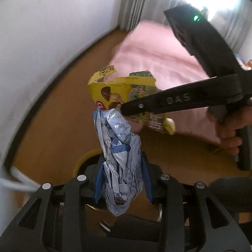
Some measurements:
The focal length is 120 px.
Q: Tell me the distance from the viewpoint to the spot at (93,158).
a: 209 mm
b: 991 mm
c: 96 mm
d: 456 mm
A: d
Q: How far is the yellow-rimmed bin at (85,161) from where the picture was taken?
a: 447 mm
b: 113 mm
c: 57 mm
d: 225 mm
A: a
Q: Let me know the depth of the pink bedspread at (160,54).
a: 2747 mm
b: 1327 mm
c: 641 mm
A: c
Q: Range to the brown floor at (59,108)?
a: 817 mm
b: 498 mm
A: a
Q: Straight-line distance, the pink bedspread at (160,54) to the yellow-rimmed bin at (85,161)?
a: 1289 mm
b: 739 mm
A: b
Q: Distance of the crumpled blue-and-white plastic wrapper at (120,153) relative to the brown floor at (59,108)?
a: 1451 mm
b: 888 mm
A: b
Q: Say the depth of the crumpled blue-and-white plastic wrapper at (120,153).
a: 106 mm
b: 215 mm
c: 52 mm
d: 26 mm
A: a
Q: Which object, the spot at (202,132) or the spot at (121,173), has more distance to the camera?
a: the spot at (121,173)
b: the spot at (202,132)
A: b
